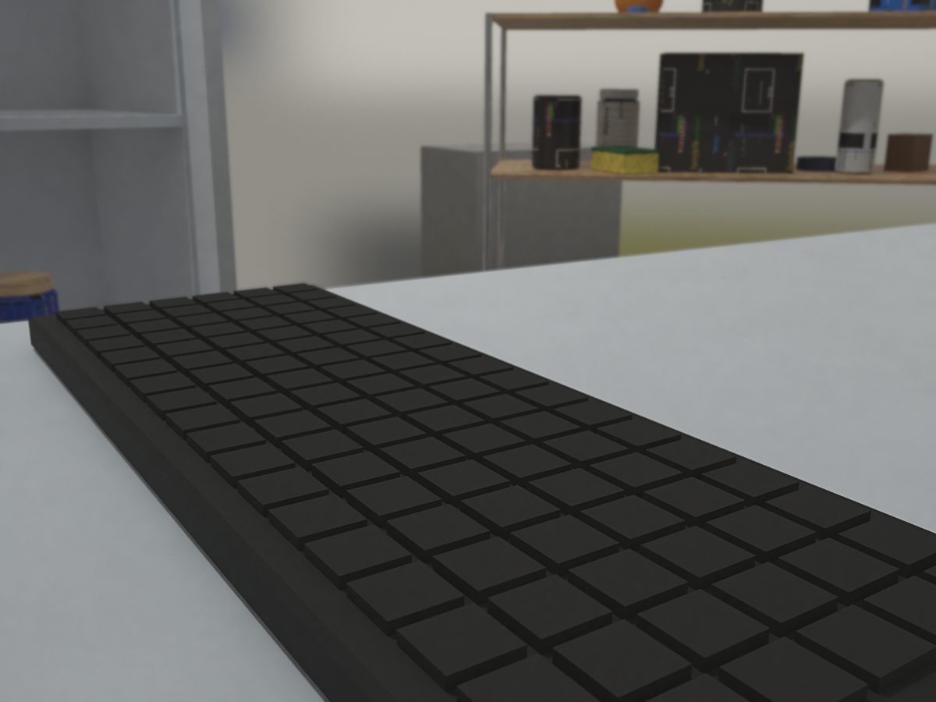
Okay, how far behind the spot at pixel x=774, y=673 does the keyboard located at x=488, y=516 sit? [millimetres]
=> The gap is 55 millimeters.
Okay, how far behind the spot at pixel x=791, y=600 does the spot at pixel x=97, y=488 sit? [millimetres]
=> The gap is 88 millimeters.
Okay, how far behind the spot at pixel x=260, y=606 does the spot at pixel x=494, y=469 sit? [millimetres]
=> The gap is 43 millimeters.
